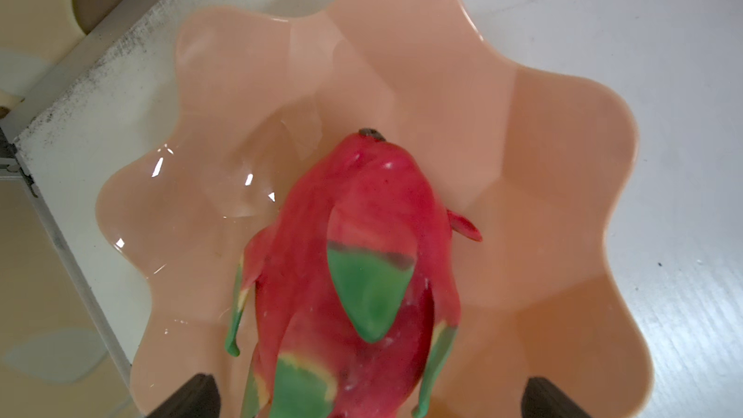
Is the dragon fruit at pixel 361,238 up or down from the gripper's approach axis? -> Up
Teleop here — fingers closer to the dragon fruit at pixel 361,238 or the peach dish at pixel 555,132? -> The dragon fruit
